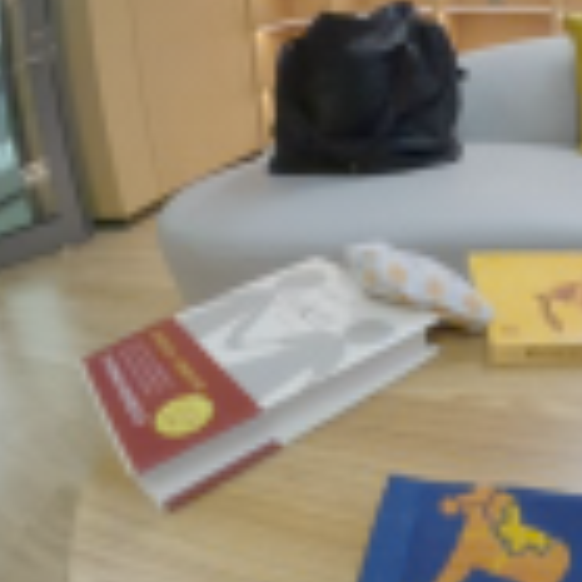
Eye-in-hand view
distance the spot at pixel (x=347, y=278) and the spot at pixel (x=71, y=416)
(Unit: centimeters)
The actual distance between the spot at pixel (x=347, y=278) and the spot at pixel (x=71, y=416) is close to 103.0 cm.
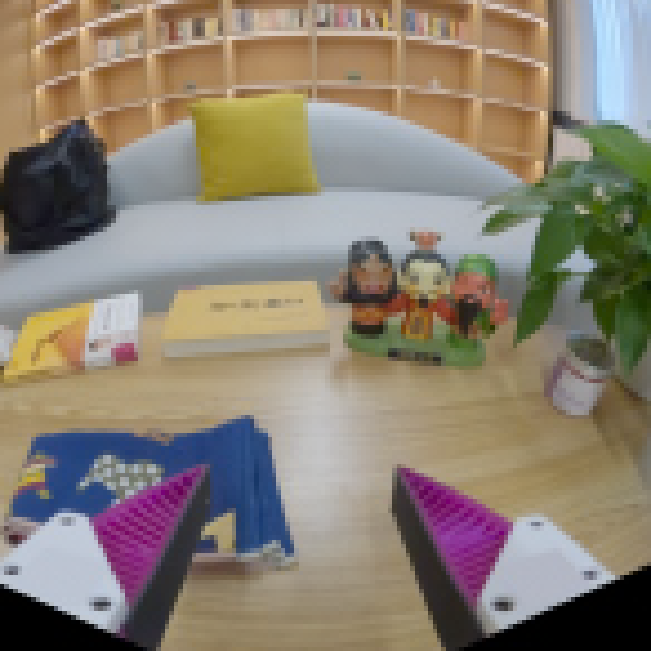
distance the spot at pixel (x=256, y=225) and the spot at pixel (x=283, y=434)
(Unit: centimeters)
The actual distance between the spot at pixel (x=256, y=225) and the spot at pixel (x=283, y=434) is close to 75.5 cm.
